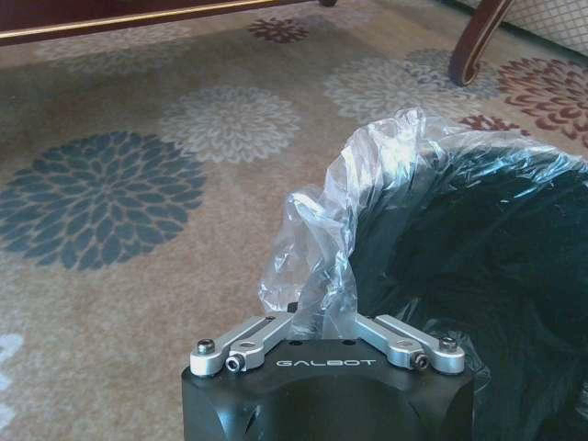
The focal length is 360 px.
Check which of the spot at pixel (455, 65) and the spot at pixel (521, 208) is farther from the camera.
The spot at pixel (455, 65) is farther.

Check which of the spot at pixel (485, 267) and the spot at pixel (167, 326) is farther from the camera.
The spot at pixel (167, 326) is farther.

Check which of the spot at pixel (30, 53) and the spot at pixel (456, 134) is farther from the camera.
The spot at pixel (30, 53) is farther.

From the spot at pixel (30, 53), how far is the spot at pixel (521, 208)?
About 1280 mm apart.

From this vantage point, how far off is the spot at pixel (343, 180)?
Roughly 182 mm from the viewpoint.

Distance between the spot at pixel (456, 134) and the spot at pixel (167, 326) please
That's roughly 475 mm.

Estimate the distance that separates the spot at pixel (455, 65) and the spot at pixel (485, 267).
About 1015 mm, straight-line.

